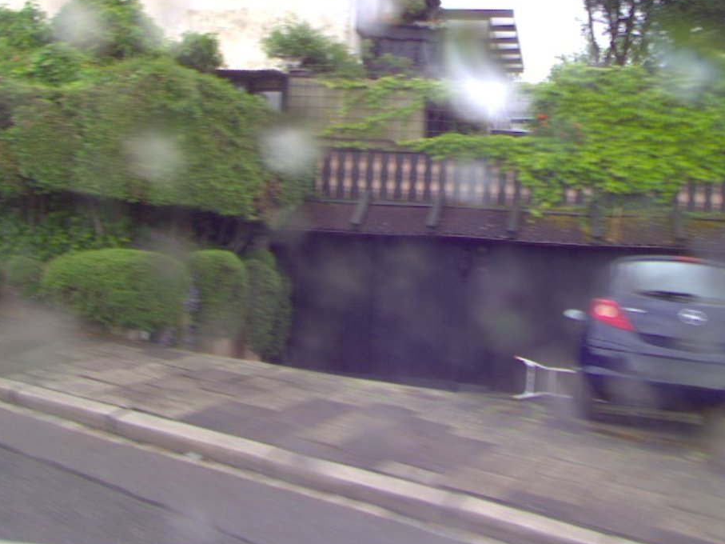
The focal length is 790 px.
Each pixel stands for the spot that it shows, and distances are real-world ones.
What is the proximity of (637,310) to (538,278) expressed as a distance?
16.0ft

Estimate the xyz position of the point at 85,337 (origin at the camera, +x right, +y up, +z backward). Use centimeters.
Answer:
(-272, -62, -807)

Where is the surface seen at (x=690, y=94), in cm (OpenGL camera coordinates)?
(438, 229, -1017)

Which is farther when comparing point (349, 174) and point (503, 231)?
point (349, 174)

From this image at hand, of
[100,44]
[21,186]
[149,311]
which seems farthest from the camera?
[100,44]

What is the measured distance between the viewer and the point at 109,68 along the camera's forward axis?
32.8ft

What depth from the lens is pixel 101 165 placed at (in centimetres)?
837

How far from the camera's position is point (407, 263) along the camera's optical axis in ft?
37.3

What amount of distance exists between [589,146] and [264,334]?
16.4ft

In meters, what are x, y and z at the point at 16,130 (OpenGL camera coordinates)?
(-3.58, 1.42, -8.45)

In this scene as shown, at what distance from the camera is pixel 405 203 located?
1118 cm

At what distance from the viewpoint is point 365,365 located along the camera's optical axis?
37.8ft

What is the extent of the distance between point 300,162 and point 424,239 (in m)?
2.01

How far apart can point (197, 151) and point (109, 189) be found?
46.5 inches

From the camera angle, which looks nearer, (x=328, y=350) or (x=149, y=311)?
(x=149, y=311)

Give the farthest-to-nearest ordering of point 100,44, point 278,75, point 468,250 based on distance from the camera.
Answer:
point 278,75 > point 468,250 > point 100,44

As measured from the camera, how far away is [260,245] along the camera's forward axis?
12.0 m

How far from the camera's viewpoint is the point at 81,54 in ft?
32.9

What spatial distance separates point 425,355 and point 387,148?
2.92m

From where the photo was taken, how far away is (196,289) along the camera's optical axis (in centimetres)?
907

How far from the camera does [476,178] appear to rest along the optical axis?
1102cm

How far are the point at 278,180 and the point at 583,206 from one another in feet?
13.7

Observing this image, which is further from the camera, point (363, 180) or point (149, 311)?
point (363, 180)
